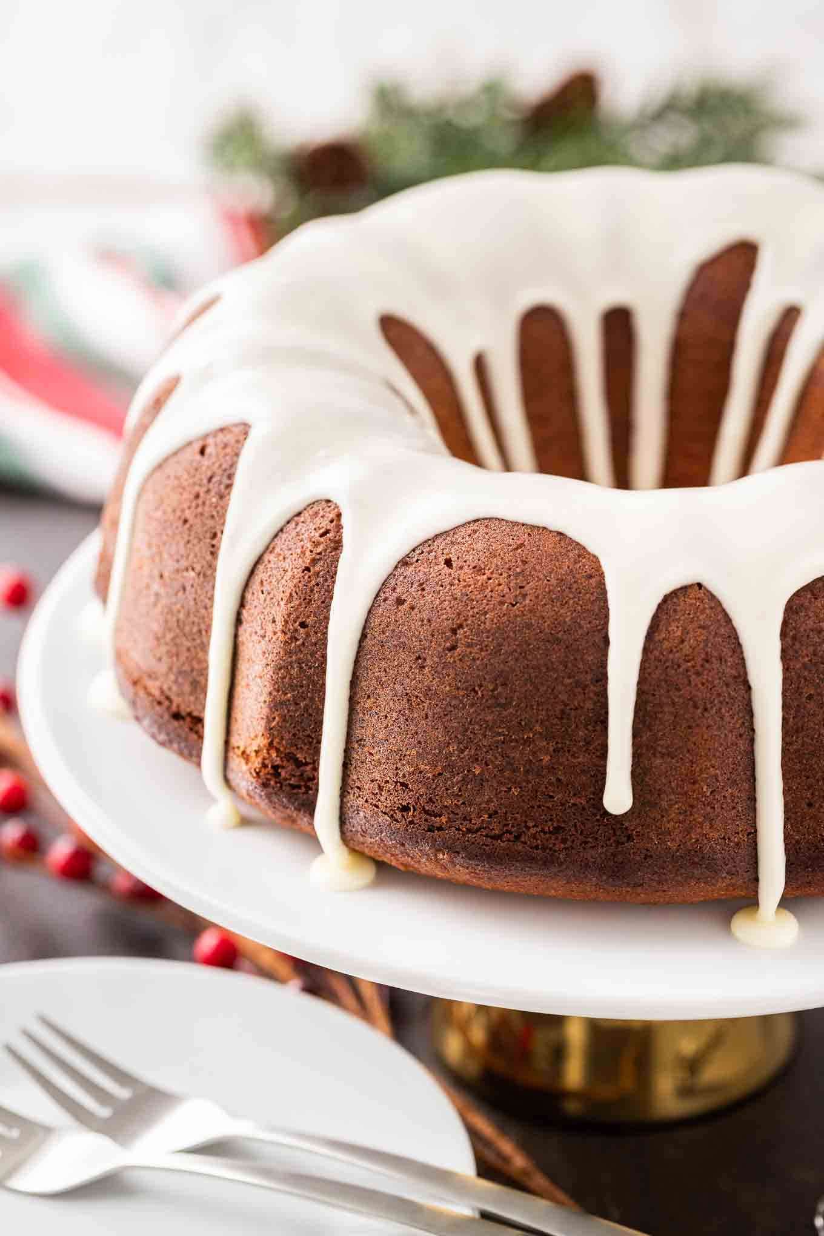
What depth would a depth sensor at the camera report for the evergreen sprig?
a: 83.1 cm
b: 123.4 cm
a
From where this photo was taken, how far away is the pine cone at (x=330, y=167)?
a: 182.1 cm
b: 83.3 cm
b
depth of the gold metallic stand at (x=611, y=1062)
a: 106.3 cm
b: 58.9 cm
b
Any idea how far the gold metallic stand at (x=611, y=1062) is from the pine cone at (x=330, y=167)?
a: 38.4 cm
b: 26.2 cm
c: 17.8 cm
a
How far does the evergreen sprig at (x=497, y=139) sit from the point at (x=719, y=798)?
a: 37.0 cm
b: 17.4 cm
a
